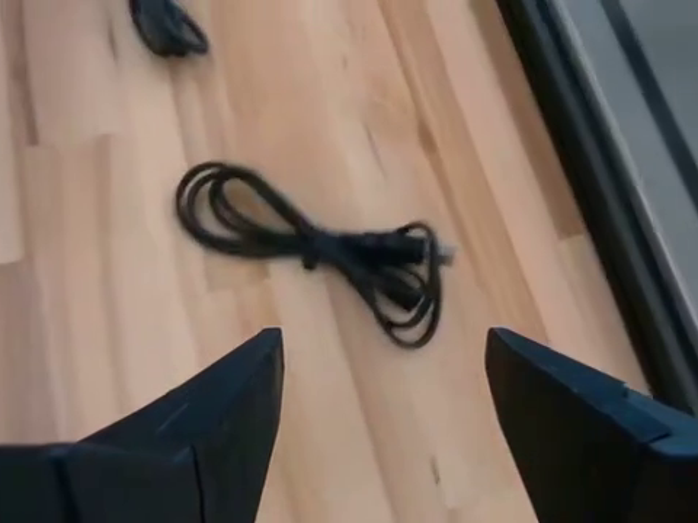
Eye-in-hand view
**I want to know how far pixel x=77, y=398 is from the camera.**
18cm

**how far away is pixel x=159, y=38 from the camera in this shot**
22cm

**What's the depth to pixel x=332, y=439?**
19cm

**What is the Euclidean distance between pixel x=96, y=221 and pixel x=159, y=38?**
9cm

**Judge whether pixel x=48, y=233 lies more than 26cm away from the camera.**
no

**Can you tell how far pixel x=42, y=407 is from the camera?**
18cm

**40cm — is pixel x=167, y=209 closer than that to the camera?**
yes

